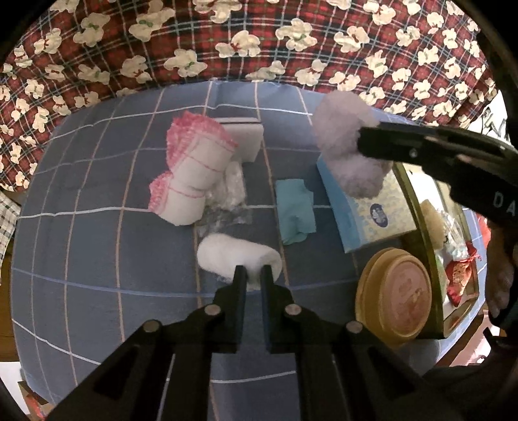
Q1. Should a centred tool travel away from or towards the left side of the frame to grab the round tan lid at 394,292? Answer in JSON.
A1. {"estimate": "away from"}

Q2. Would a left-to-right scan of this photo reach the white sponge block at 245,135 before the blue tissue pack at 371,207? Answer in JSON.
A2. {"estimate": "yes"}

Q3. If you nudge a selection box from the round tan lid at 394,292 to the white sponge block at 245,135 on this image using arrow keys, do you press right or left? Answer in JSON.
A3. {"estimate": "left"}

